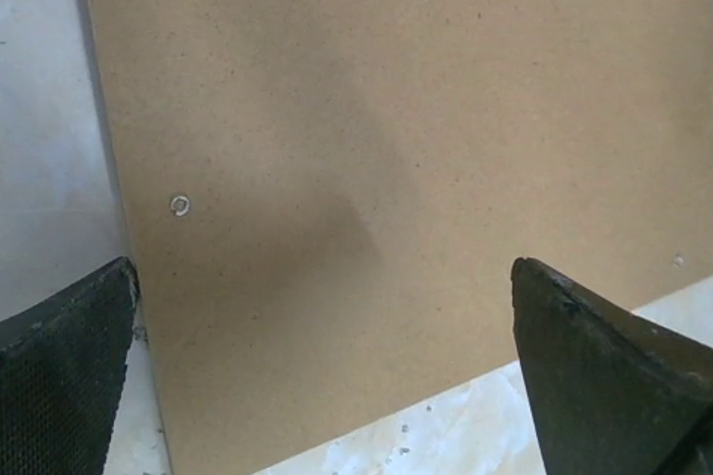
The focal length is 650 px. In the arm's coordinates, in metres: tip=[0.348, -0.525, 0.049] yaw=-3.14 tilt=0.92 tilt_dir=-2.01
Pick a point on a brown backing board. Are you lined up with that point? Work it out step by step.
Brown backing board: pixel (453, 38)
Going straight down, the gripper lands at: (277, 258)
Offset right in the image: about 0.054 m
Offset up in the image: about 0.061 m
Image right, in the arm's axes = (cos(yaw), sin(yaw)) = (cos(-3.14), sin(-3.14)) = (-1.000, -0.002)
Image up, in the arm's axes = (-sin(yaw), cos(yaw)) = (0.002, -1.000)
Move = offset right * image right + offset up * image up = 0.054 * (-1.000, -0.002) + 0.061 * (0.002, -1.000) = (-0.054, -0.061) m
New position = tip + move = (0.348, -0.525) + (-0.054, -0.061) = (0.294, -0.586) m
Length of the move = sqrt((-0.054)^2 + (-0.061)^2) = 0.081 m
Lined up (within 0.02 m)? 0.081 >= 0.02, so no
